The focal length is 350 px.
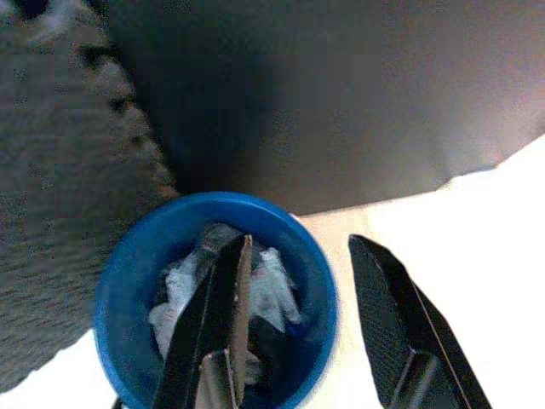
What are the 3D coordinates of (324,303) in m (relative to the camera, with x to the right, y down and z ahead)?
(0.064, 0.126, 0.426)

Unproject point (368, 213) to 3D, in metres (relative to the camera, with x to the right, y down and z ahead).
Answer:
(0.194, 0.025, 0.700)

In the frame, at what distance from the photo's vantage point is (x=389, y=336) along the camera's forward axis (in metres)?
0.08

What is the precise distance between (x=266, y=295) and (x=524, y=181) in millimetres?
641

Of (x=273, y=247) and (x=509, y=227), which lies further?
(x=509, y=227)

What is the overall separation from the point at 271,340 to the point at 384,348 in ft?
1.42

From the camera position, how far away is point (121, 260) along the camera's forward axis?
0.43 meters

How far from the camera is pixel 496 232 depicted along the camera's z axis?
2.339ft

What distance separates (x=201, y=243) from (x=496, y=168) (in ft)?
2.19

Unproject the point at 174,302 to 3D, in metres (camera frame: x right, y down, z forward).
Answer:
(-0.132, 0.137, 0.469)

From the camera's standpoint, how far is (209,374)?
6.8cm

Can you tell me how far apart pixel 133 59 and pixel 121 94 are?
35 mm

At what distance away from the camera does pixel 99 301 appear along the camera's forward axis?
1.320 ft

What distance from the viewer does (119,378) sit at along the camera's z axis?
14.94 inches

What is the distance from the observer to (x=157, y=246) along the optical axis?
48.4 centimetres

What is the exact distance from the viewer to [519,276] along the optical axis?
685 mm

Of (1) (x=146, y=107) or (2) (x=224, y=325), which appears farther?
(1) (x=146, y=107)

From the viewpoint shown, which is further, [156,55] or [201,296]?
[156,55]

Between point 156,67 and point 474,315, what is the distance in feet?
2.23

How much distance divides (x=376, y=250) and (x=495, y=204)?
774 mm

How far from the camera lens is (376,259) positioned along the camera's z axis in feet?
0.31

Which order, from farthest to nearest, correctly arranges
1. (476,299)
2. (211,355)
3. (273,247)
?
1. (476,299)
2. (273,247)
3. (211,355)

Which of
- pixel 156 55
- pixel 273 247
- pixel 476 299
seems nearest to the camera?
pixel 156 55
